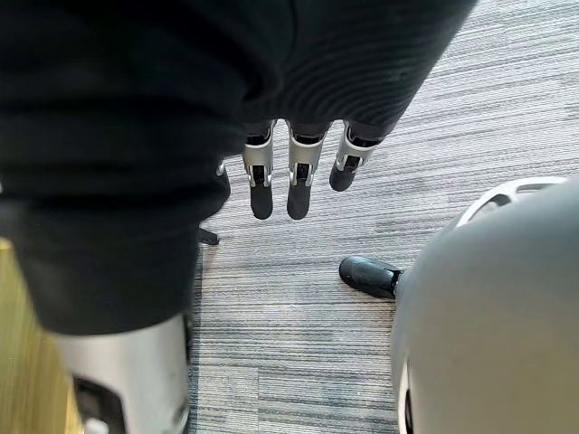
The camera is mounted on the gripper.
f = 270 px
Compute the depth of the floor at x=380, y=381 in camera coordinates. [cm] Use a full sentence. Measured from the camera, the floor at x=380, y=381 is 48.9cm away.
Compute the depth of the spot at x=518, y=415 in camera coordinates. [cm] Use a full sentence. Measured from the camera, the spot at x=518, y=415 is 9.6cm away.
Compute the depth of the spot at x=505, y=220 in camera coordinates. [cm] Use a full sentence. Measured from the camera, the spot at x=505, y=220 is 10.0cm away.
